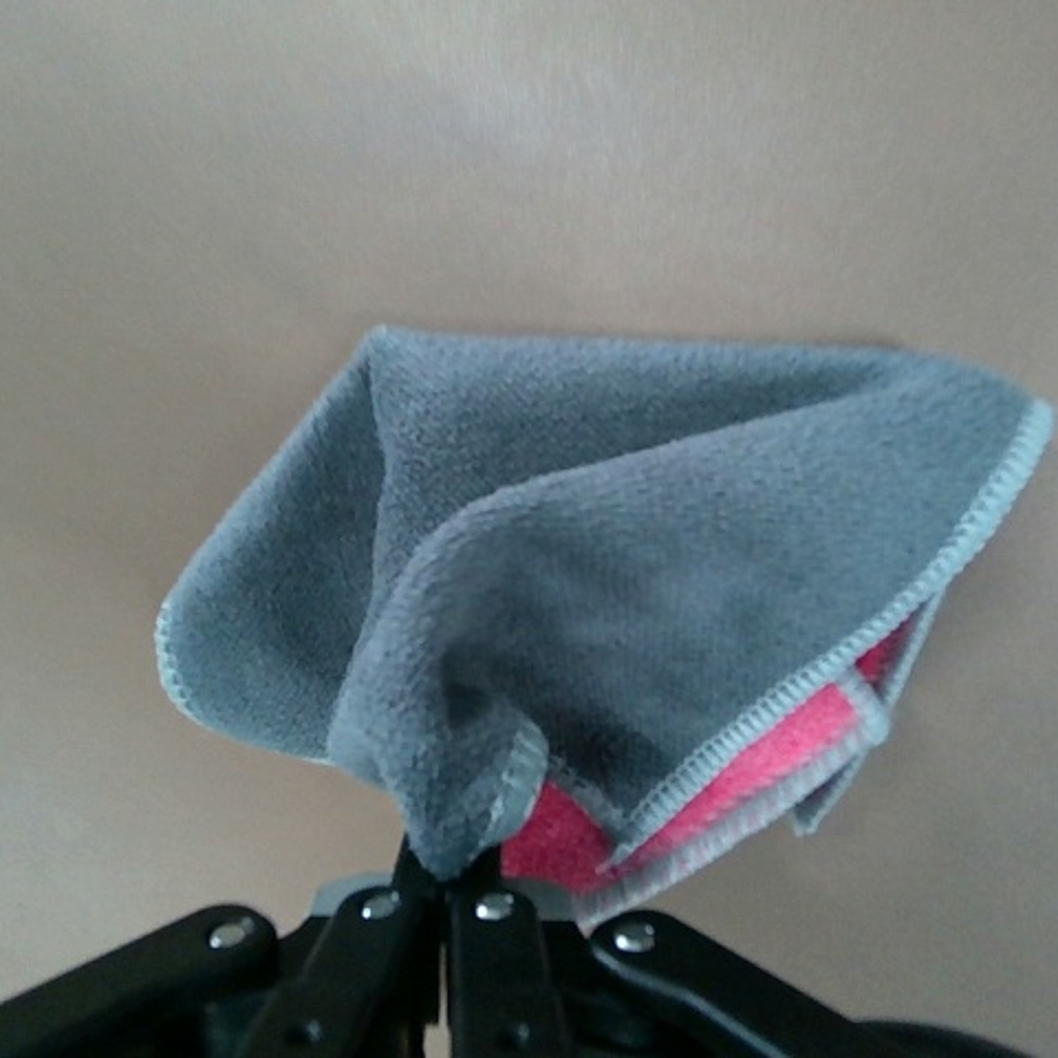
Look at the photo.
Looking at the picture, what's the actual width of the towel?
[A] 17.1 inches
[B] 30.0 inches
[C] 9.7 inches
[D] 5.5 inches
[D]

Depth reading at the towel?
[A] 6.4 inches
[B] 2.7 inches
[C] 10.0 inches
[D] 4.1 inches
[A]

